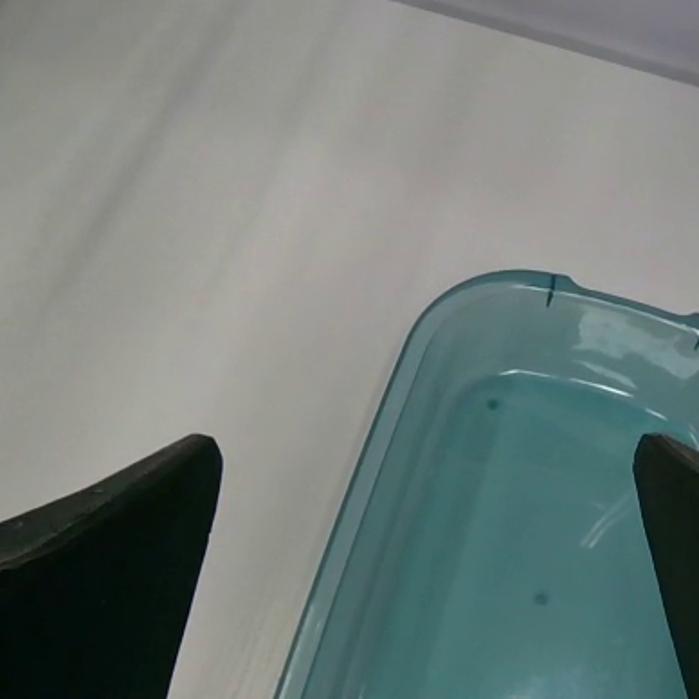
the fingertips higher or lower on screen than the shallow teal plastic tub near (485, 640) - Higher
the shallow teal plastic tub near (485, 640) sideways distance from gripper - Right 3.0 centimeters
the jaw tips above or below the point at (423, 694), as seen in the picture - Above
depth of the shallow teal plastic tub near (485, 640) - 43.6 centimeters
